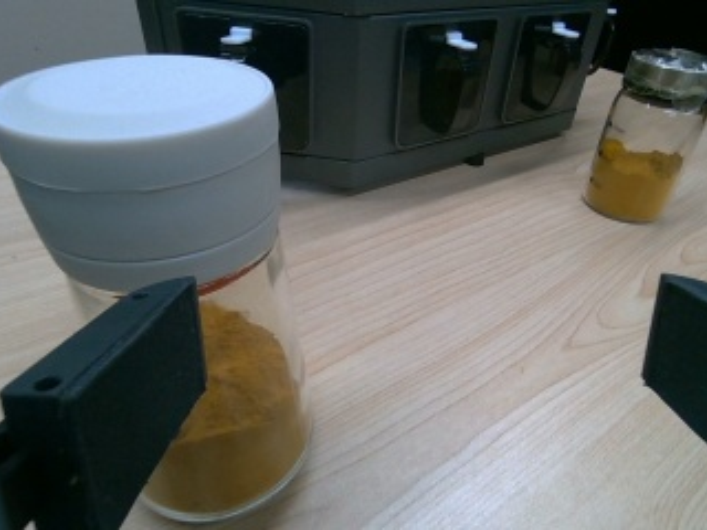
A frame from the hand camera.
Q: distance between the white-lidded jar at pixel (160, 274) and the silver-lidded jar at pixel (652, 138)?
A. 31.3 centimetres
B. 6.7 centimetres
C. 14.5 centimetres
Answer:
A
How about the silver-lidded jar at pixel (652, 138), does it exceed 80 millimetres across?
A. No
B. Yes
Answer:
A
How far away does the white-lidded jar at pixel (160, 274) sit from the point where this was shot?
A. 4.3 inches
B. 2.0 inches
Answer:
A
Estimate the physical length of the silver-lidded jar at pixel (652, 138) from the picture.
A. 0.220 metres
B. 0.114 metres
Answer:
B
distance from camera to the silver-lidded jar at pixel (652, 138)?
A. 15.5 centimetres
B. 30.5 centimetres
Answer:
B
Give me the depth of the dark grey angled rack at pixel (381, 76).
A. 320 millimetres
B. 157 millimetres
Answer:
A
